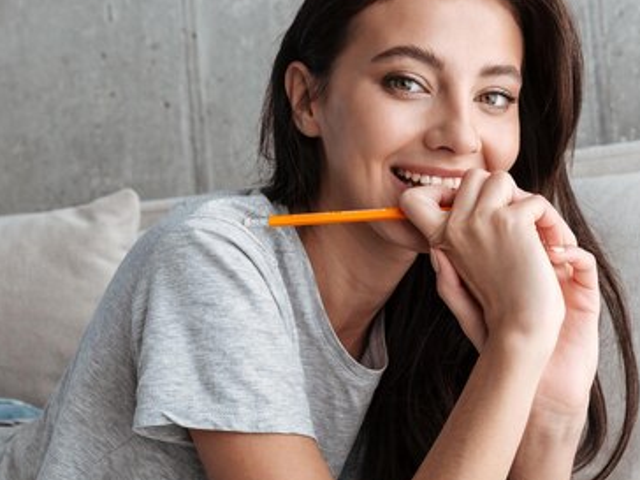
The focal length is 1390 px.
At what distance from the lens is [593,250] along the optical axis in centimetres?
162

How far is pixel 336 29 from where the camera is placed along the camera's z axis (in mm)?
1511

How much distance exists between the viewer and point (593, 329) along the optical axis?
1417mm

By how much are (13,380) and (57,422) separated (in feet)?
2.40

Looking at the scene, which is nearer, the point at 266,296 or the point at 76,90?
the point at 266,296

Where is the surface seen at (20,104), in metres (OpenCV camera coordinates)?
(-0.65, -0.29, 3.02)

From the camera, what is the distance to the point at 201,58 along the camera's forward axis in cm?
284

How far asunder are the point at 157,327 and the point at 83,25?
1.78 m

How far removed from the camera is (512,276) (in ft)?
4.05

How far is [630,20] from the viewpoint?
249 centimetres

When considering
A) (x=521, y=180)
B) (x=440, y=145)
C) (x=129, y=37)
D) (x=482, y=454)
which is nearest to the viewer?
(x=482, y=454)

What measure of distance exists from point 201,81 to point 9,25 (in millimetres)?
494

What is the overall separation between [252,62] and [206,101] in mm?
127

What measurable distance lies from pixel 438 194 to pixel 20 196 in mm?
1854

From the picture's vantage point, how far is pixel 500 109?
1470 mm

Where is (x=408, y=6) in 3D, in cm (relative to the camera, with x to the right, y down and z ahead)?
(9, -24, 146)

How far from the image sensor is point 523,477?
56.5 inches

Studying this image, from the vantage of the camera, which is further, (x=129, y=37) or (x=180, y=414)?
(x=129, y=37)

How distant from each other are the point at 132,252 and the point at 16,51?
1701mm

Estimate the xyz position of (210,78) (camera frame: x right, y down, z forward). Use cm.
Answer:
(-22, -33, 283)

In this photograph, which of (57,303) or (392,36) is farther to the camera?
(57,303)

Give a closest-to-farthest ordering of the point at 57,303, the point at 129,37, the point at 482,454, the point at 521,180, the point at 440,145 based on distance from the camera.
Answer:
the point at 482,454
the point at 440,145
the point at 521,180
the point at 57,303
the point at 129,37

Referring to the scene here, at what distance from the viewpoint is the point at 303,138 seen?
1576mm
